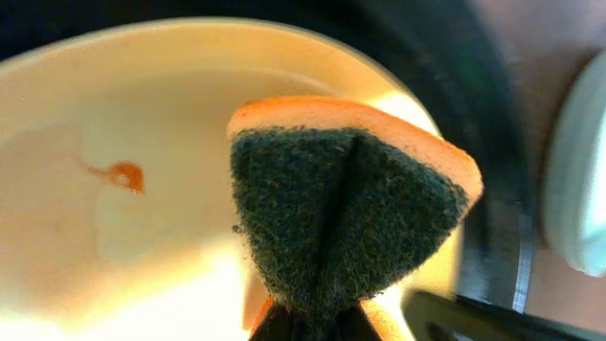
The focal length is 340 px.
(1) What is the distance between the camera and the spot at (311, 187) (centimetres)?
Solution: About 6.9 cm from the camera.
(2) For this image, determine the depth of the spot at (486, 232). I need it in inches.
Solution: Its depth is about 7.8 in.
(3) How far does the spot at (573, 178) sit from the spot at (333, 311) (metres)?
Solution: About 0.223 m.
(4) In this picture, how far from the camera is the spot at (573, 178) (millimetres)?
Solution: It's roughly 214 mm from the lens.
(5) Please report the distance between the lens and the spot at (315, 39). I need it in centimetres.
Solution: 10.9 cm from the camera.
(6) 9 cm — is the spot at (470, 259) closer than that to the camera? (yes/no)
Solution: no
